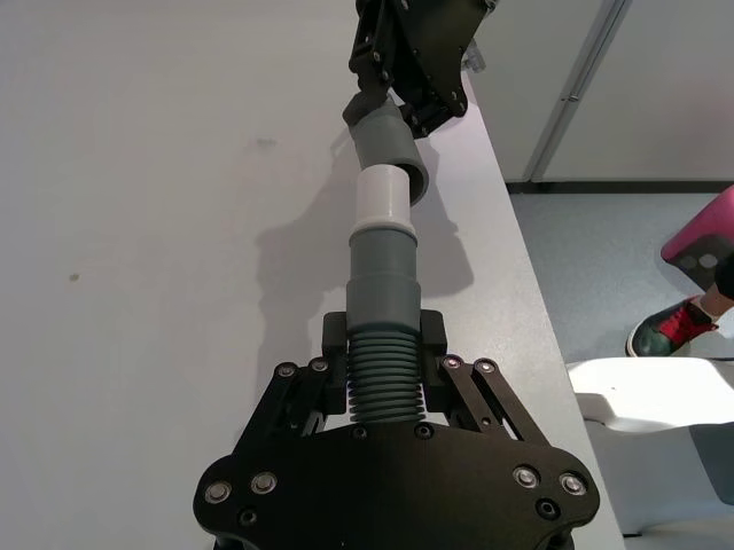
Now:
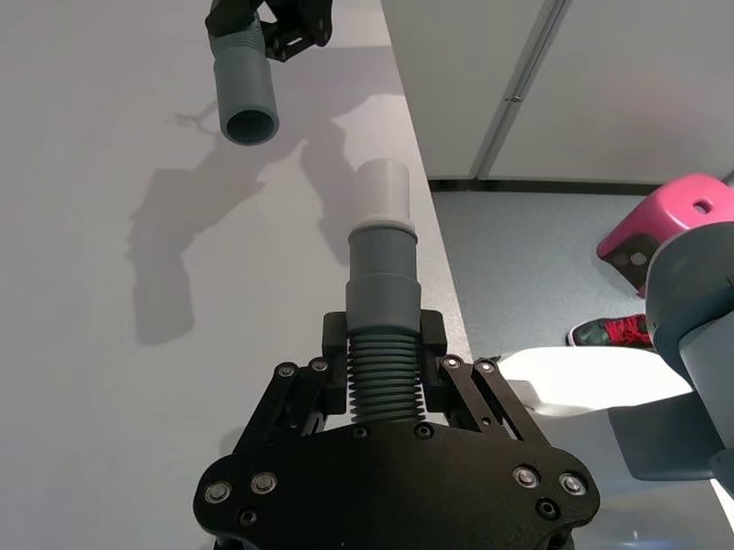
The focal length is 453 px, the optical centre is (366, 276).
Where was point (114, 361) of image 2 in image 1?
[226, 391]
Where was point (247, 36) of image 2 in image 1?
moved
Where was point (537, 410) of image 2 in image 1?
[608, 425]
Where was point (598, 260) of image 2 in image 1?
[662, 263]
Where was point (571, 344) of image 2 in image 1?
[631, 353]
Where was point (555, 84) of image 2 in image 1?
[616, 81]
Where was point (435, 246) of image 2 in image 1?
[524, 268]
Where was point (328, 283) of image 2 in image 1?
hidden
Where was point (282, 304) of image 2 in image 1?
hidden
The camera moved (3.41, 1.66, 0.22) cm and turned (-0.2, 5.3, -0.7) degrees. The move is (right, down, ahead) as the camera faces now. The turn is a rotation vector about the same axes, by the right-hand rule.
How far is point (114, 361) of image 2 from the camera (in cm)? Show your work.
Match in image 1: (226, 391)
Lens distortion: small
Without the rotation = (226, 391) rotated by (0.2, -5.3, 0.7) degrees = (177, 391)
Shift in x = 177 - 114 = 63 px
Pixels from centre = 177 - 366 = -189 px
Depth = (focal length × move right - pixels from centre × move ahead) / shift = (453 × 3.41 - (-189) × 0.22) / 63 = (1544.73 - (-41.58)) / 63 = 1586.31 / 63 = 25.2 cm
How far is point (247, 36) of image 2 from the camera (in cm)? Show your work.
Match in image 1: it moved, so can't triangulate
Depth by eye ≈ 24.6 cm
